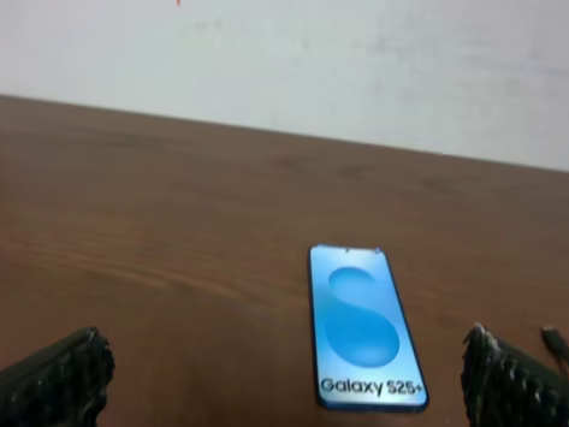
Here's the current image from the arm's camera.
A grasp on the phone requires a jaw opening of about 0.07m.
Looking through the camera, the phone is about 0.26m away.
